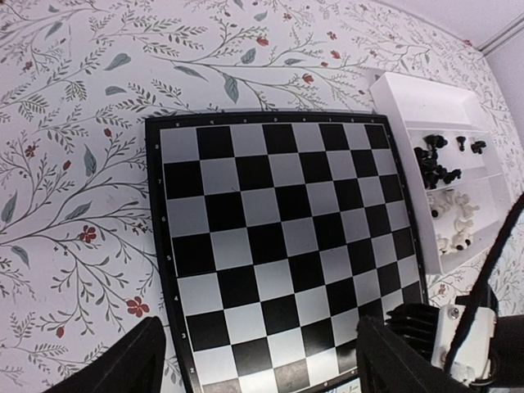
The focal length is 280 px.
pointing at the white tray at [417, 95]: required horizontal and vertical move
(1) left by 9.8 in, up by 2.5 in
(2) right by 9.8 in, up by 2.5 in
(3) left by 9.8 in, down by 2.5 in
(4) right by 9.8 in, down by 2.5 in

(2)

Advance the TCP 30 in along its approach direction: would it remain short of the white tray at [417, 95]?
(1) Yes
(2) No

(2)

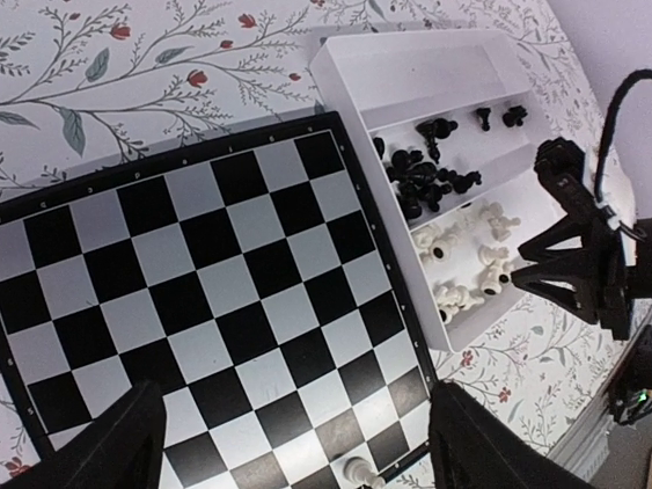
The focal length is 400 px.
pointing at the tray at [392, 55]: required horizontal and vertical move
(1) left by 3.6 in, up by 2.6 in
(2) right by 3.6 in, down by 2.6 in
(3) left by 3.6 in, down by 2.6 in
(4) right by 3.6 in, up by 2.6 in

(4)

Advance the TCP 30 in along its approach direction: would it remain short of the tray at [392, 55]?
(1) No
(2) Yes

(1)

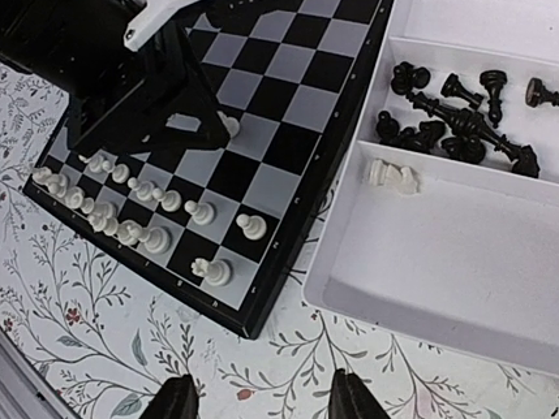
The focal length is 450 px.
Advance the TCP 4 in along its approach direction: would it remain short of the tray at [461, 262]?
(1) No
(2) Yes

(2)

